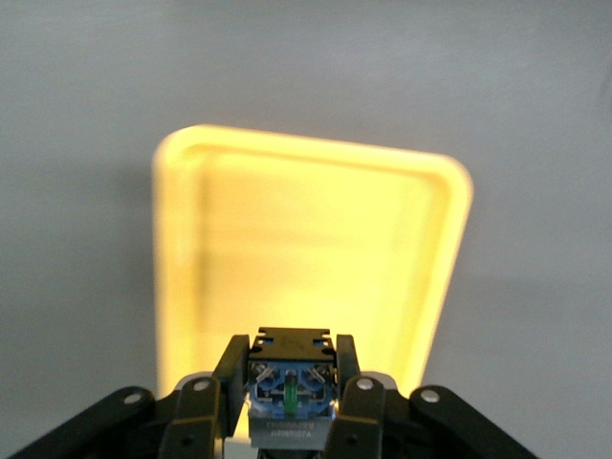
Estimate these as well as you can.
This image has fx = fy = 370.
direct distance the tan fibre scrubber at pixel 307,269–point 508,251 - Not in view
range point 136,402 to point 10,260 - 0.365 m
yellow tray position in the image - 306,249
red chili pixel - Not found
